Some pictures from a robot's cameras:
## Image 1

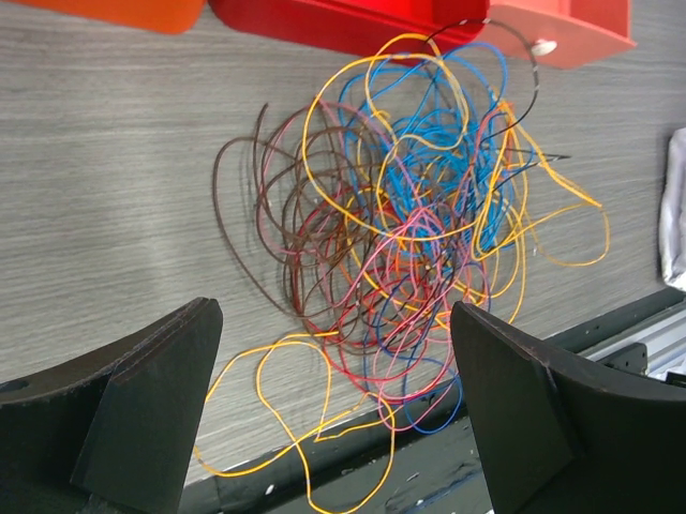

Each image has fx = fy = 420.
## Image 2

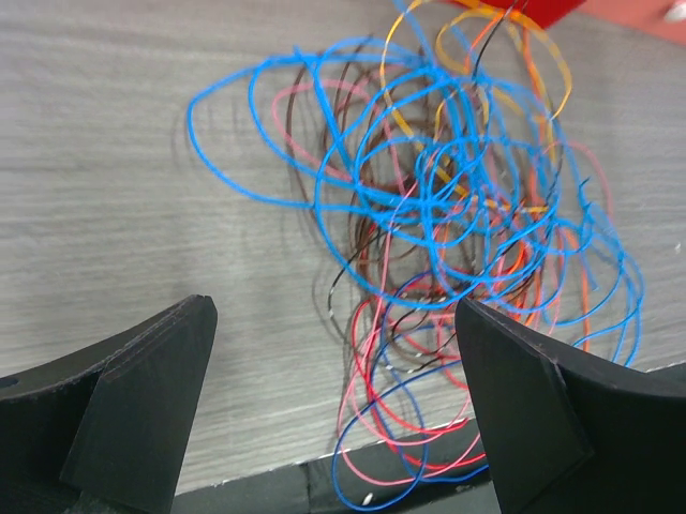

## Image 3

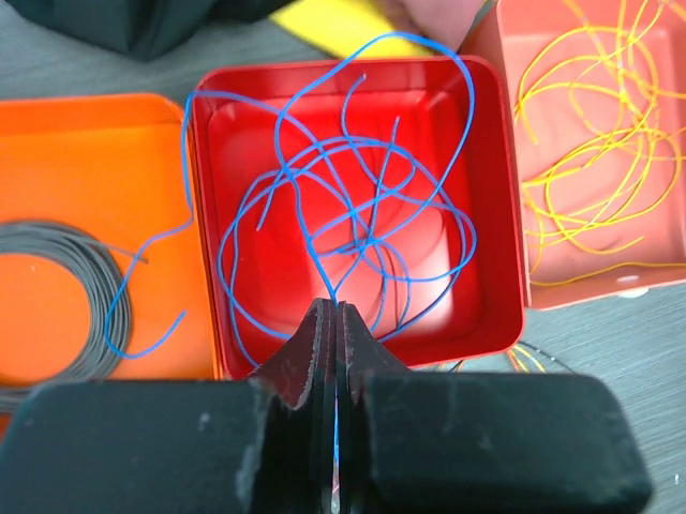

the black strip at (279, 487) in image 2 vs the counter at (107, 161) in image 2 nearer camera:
counter
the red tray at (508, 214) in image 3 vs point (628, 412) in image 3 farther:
point (628, 412) in image 3
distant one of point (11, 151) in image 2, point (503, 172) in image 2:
point (503, 172) in image 2
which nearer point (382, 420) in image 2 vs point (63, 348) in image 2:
point (63, 348) in image 2
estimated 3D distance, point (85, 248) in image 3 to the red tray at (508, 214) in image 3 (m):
0.27
